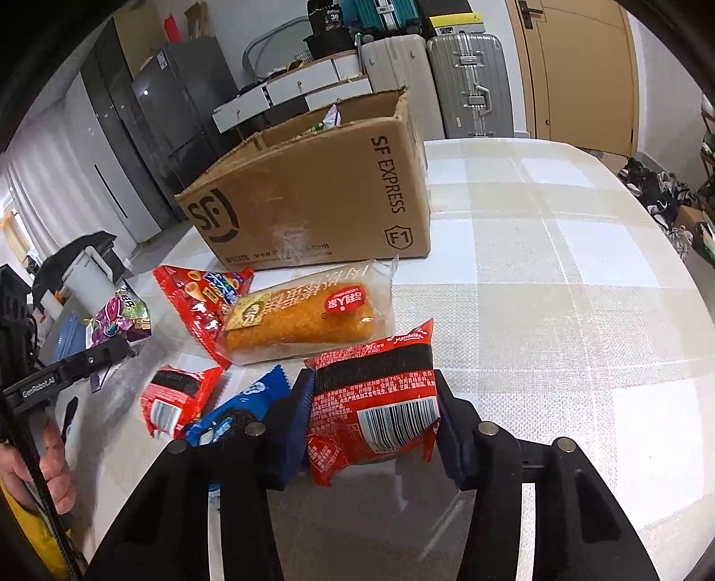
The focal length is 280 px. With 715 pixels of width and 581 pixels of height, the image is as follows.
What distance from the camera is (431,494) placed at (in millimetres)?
93

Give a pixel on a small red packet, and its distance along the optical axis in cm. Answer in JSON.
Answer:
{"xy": [174, 397], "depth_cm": 13.8}

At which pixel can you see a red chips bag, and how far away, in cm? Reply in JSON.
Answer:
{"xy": [200, 299], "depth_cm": 17.0}

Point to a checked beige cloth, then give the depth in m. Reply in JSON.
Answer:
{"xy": [558, 267], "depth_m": 0.150}

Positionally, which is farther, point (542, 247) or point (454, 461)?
point (542, 247)

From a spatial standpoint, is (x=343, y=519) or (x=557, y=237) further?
(x=557, y=237)

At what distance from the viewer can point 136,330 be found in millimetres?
147

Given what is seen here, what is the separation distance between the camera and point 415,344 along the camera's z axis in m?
0.106

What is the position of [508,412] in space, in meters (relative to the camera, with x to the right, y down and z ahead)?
(0.063, 0.047, 0.107)

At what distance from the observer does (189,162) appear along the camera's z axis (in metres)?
1.502

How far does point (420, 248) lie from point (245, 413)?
5.81 inches

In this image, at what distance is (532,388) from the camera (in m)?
0.110

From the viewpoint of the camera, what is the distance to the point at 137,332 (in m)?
0.147

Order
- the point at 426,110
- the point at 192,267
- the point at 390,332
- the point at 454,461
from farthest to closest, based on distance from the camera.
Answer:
the point at 426,110, the point at 192,267, the point at 390,332, the point at 454,461

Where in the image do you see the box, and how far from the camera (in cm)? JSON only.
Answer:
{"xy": [312, 201], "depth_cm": 16.8}

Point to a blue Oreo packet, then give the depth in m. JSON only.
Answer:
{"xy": [241, 406], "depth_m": 0.123}

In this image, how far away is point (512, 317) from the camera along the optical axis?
13.9 centimetres

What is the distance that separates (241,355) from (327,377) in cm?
8.3

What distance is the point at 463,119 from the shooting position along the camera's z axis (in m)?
1.040

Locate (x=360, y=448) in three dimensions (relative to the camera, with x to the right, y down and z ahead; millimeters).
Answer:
(-3, 50, 90)

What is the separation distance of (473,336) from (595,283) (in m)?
0.096

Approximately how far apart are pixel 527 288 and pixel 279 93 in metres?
1.614

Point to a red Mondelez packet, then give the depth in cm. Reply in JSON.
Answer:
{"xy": [379, 402], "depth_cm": 9.0}
